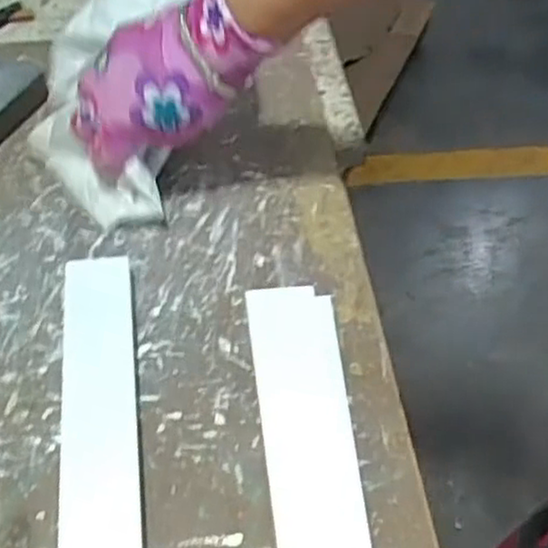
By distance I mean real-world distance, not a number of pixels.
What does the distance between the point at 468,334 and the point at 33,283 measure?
4.220ft

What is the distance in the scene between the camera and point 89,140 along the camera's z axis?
1.565 ft

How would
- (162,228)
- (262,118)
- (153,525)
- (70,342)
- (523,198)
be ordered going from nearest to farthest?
(153,525) → (70,342) → (162,228) → (262,118) → (523,198)

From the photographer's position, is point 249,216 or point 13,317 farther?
point 249,216

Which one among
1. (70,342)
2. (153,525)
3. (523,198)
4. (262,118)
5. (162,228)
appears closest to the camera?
(153,525)

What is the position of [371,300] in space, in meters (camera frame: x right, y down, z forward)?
(0.062, 0.017, 0.461)

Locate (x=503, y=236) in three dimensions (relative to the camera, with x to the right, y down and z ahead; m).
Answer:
(0.566, -0.091, 1.826)

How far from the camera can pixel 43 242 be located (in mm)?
490

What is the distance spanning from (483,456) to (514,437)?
80 mm

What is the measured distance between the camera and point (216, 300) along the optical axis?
0.460 meters

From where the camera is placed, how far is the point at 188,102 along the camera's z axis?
0.447 m

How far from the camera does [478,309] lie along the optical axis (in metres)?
1.686

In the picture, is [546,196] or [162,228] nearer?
[162,228]

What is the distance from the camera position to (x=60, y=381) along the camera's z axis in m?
0.416

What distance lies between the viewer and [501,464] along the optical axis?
1.398 metres

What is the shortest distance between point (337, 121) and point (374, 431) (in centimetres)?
30.3

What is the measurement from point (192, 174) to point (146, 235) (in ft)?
0.235

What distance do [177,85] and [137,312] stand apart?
0.141 metres

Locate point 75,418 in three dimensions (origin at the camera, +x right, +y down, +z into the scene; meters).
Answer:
(-0.112, 0.081, 0.396)

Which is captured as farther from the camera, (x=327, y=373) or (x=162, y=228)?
(x=162, y=228)

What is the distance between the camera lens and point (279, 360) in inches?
15.35

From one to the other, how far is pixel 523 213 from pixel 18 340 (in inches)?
63.95

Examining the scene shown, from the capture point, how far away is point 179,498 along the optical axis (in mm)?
372
